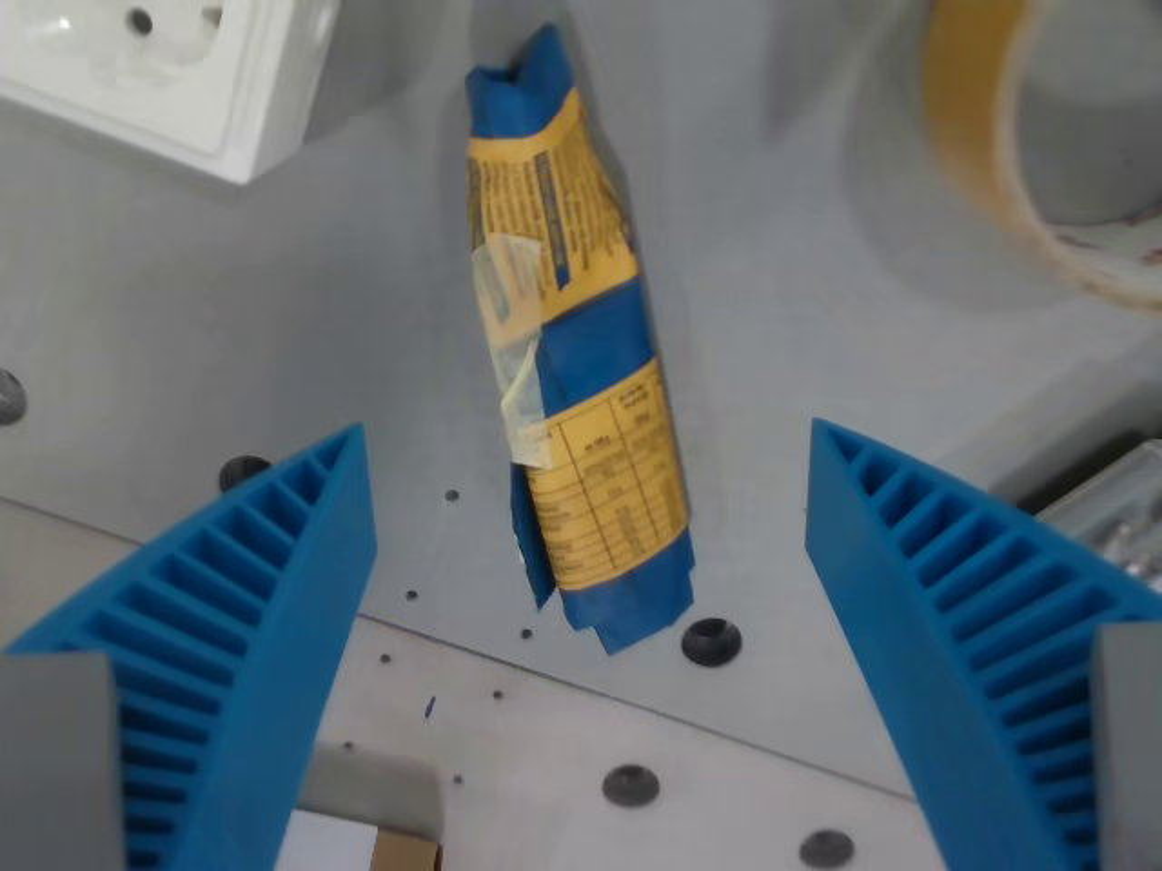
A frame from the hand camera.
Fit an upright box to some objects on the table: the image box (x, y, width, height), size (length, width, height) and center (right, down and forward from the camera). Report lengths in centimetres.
1. blue and yellow wrapper: [467, 27, 227, 626], [15.0, 4.2, 3.6], [0.1, -1.7, 27.0] cm

